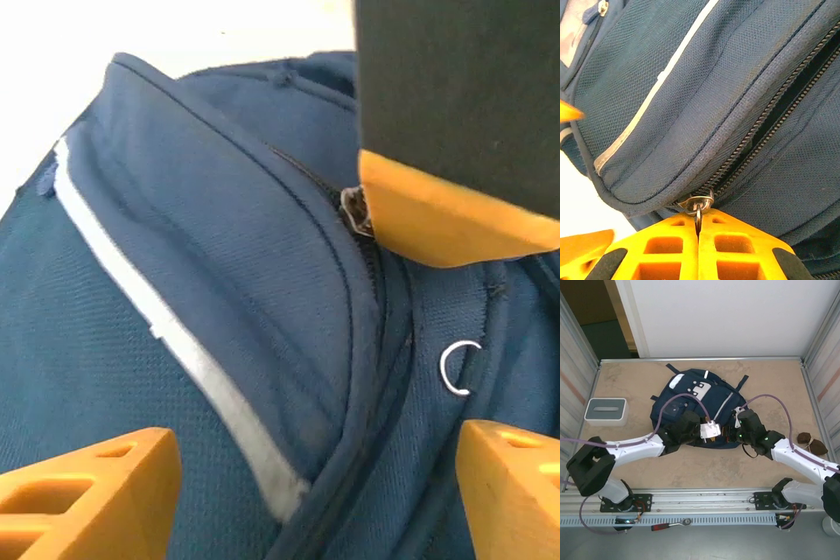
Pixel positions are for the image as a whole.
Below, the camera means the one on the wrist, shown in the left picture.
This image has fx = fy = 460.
What depth would a depth sensor at the camera report for point [520, 510]?
A. 64 mm
B. 17 mm
C. 33 mm
A
Camera-wise, point [168, 511] or point [555, 195], which is closer?
A. point [555, 195]
B. point [168, 511]
A
When you look at this picture and think about how far things are from the camera, which would you say is nearer, point [136, 16] or point [552, 270]?
A. point [136, 16]
B. point [552, 270]
B
Distance from camera to point [115, 458]: does it exceed 60 mm?
A. No
B. Yes
B
How far off is point [554, 451] from whoever took this picture?
A. 112 mm
B. 45 mm
C. 71 mm
C
In the actual world, point [115, 458] is how far from point [136, 16]?
A. 535 mm
B. 761 mm
A
